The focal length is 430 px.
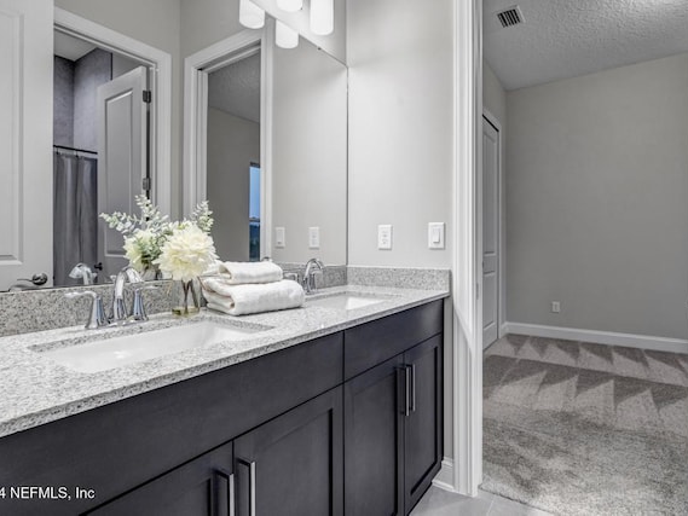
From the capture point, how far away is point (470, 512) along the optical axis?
170cm

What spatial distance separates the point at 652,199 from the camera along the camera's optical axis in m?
4.00

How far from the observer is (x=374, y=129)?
2107mm

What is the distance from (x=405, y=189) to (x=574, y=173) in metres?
3.18

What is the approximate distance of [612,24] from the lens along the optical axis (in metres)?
3.35

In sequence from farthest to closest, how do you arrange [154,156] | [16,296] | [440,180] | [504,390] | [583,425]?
[504,390]
[583,425]
[440,180]
[154,156]
[16,296]

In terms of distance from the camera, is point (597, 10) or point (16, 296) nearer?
point (16, 296)

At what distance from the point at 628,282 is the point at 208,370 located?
14.7 feet

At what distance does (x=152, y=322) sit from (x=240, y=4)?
1252 mm

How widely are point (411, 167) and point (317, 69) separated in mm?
671

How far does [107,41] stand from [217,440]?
1.13 meters

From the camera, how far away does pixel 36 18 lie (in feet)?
3.52

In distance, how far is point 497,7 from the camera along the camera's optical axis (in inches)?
121

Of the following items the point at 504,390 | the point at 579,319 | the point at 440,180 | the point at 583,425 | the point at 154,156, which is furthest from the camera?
the point at 579,319

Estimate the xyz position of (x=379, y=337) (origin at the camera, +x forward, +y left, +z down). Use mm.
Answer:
(1387, -114, 259)

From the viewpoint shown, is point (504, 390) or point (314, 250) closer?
point (314, 250)

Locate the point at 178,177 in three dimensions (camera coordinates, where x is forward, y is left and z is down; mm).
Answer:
(1430, 552, -270)

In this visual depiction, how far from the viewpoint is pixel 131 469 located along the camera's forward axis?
0.68 m

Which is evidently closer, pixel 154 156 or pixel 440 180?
pixel 154 156

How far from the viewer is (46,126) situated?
1.09m

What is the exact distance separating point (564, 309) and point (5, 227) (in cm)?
468

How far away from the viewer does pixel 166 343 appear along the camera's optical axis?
1170 millimetres

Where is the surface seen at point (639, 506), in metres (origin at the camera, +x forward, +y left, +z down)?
(1.70, -1.17, 0.99)
